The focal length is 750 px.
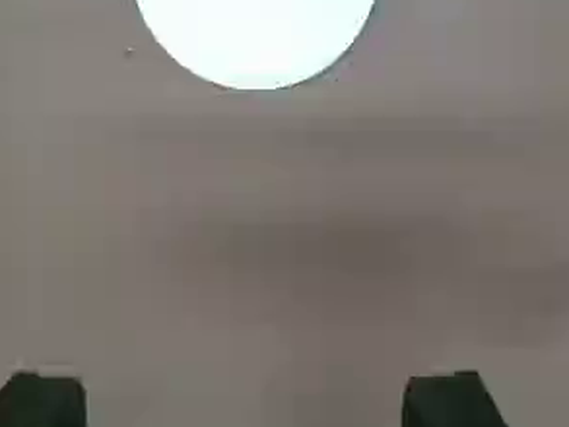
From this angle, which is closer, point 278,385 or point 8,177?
point 8,177

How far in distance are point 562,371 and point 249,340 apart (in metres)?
0.274

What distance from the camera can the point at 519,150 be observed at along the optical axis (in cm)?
60.2

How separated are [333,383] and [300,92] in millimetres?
261

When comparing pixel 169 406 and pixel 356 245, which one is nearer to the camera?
pixel 356 245

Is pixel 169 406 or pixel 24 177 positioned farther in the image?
pixel 169 406

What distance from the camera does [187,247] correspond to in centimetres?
64.1

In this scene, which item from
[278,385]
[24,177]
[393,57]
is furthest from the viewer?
[278,385]

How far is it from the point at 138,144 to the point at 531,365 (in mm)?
386

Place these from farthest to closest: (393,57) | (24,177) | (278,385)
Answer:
(278,385) → (24,177) → (393,57)

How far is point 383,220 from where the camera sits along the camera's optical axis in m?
0.626

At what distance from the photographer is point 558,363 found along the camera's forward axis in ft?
2.165

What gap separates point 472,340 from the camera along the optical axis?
656 millimetres

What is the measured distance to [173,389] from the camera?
68.5 centimetres

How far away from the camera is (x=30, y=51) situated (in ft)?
1.951

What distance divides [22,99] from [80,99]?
4.8 centimetres

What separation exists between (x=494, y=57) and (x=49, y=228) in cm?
39.2

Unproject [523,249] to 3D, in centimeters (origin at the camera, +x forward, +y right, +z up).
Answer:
(62.8, 19.9, -2.9)

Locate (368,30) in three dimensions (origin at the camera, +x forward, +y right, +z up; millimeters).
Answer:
(577, 65, 144)

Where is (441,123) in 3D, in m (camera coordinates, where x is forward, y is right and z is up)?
(0.598, 0.126, 0.073)

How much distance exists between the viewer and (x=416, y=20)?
22.56 inches

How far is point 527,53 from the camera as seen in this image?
57.7 cm

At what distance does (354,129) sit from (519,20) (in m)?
0.154
